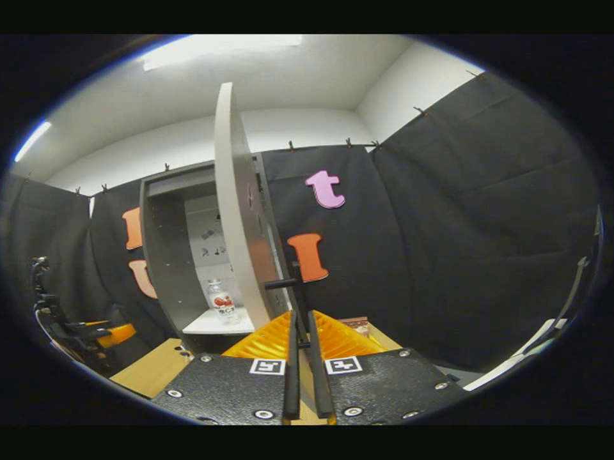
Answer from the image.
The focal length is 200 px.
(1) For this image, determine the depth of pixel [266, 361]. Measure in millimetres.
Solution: 64 mm
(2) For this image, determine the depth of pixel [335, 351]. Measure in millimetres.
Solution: 82 mm
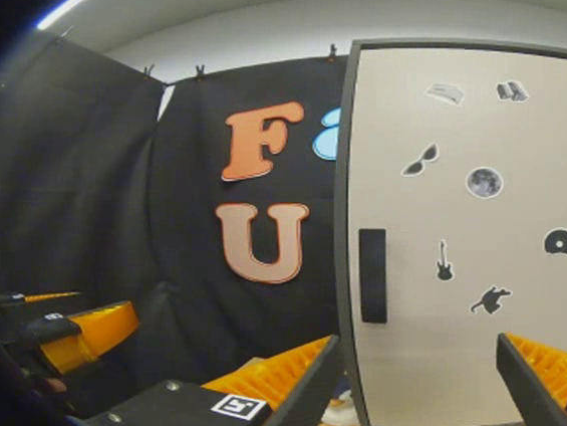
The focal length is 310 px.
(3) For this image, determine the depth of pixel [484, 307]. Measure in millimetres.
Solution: 296 mm
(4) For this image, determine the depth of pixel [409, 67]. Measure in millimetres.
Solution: 345 mm
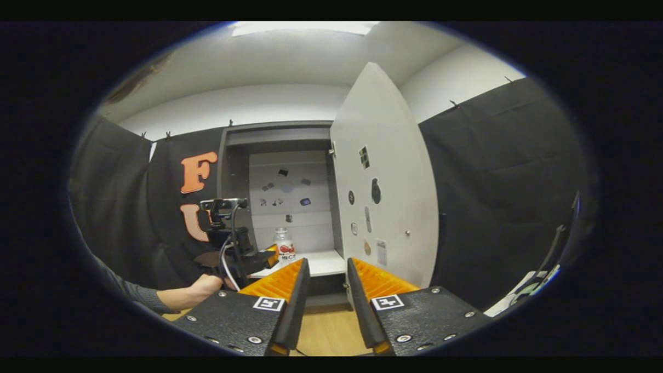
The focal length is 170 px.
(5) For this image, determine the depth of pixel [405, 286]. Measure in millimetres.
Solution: 81 mm
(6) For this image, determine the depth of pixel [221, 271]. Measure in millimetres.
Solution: 146 mm
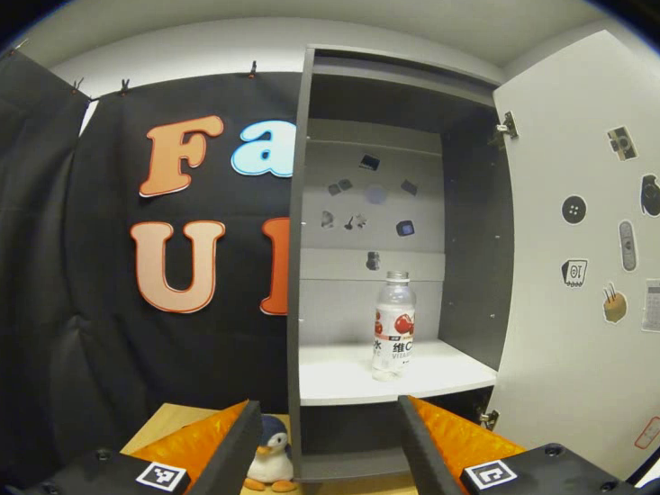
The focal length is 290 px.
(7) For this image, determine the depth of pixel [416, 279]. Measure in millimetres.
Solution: 687 mm
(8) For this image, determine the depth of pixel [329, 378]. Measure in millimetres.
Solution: 437 mm
